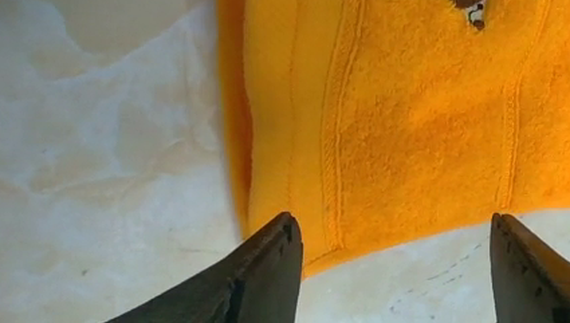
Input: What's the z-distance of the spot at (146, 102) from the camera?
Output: It's about 6.9 inches away.
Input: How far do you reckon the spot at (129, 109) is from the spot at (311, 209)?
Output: My estimate is 2.5 inches.
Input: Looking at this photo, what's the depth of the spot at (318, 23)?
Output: That's 6.3 inches.
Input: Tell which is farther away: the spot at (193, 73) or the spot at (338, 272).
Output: Looks like the spot at (338, 272).
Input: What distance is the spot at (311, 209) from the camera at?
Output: Somewhere near 7.6 inches.
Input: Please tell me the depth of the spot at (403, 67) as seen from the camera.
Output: Somewhere near 7.0 inches.
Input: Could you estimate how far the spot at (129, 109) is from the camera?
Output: Depth: 6.9 inches.
